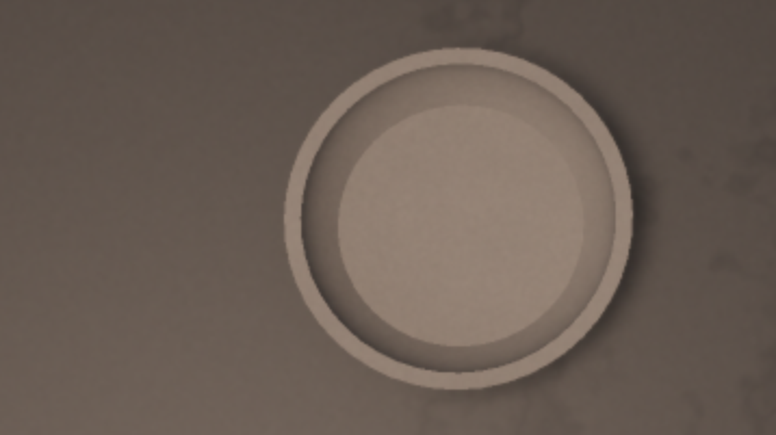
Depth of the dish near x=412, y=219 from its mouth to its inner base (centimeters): 0.7 cm
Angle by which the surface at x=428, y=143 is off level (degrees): 0 degrees
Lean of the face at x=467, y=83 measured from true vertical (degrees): 37 degrees
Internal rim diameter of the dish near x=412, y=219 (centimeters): 5.0 cm
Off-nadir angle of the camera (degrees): 12 degrees
